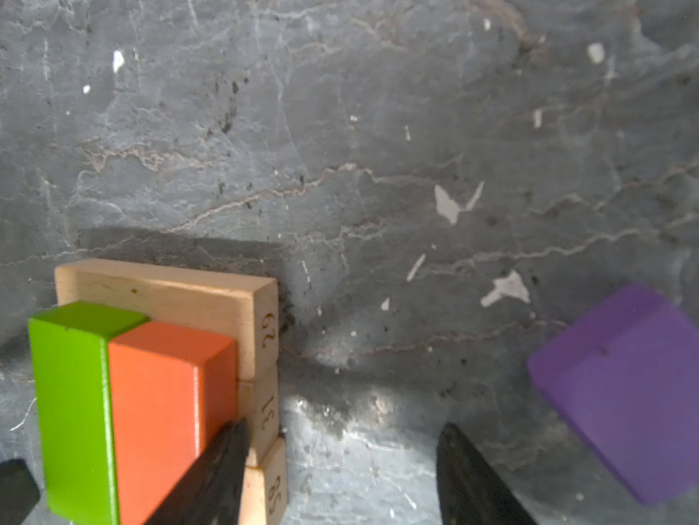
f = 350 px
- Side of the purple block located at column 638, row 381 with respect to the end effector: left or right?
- Right!
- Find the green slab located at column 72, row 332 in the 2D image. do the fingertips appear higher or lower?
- In the 2D image, the fingertips appear lower than the green slab located at column 72, row 332.
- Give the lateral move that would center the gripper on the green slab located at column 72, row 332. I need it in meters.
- It's 0.071 meters left.
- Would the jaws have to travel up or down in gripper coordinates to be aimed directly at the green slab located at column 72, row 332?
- Move the gripper up.
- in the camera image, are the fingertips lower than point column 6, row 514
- No.
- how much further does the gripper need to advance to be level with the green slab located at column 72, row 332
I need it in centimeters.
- Still 1.2 centimeters.
